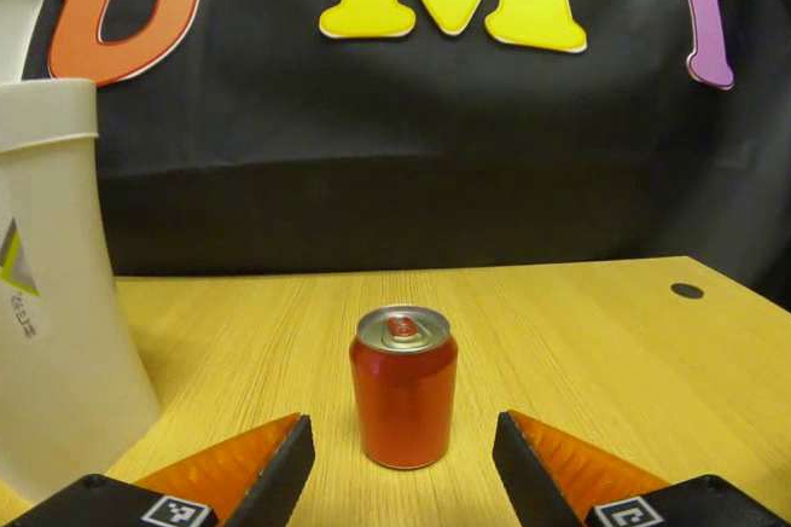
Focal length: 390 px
> Hey, how wide's the pop can at (402,387)?
A: 5.6 centimetres
B: 23.8 centimetres
C: 11.5 centimetres
A: 5.6 centimetres
> i need the depth for the pop can at (402,387)
A: 35.4 centimetres
B: 19.3 centimetres
B: 19.3 centimetres
